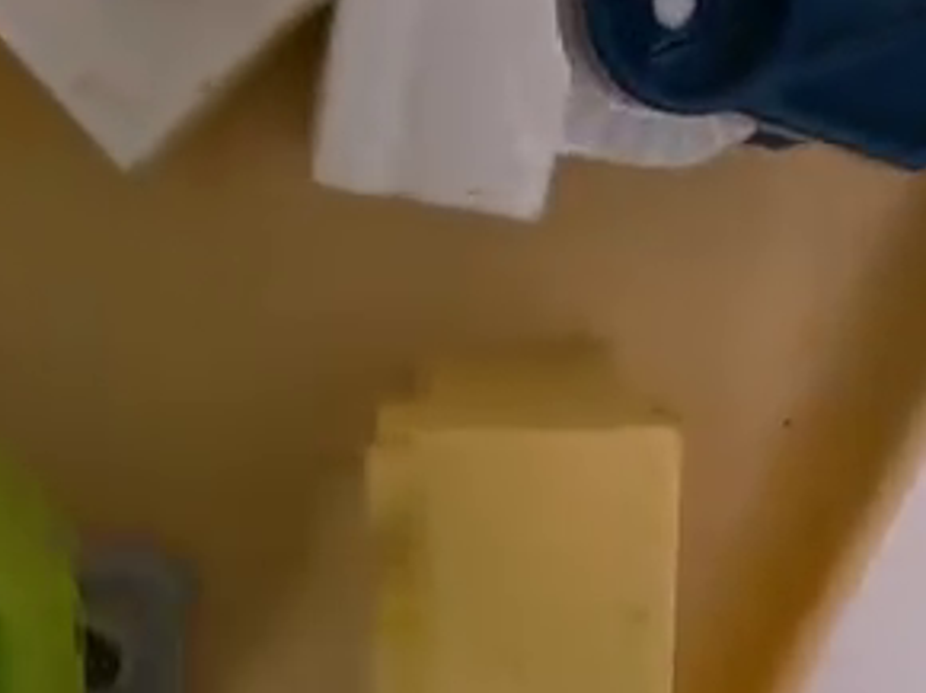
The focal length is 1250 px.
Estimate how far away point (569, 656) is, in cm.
9.6
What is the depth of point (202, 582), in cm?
13.0
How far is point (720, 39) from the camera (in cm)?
8.5
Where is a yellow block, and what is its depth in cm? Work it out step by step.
Position in the image: (518, 480)
Edge pixels: (378, 664), (672, 664)
Size in pixels = 672 − 378 = 294 px
True size ≈ 2.3 cm
Distance = focal length × true size ÷ size in pixels = 1250 × 2.3 ÷ 294 = 9.8 cm
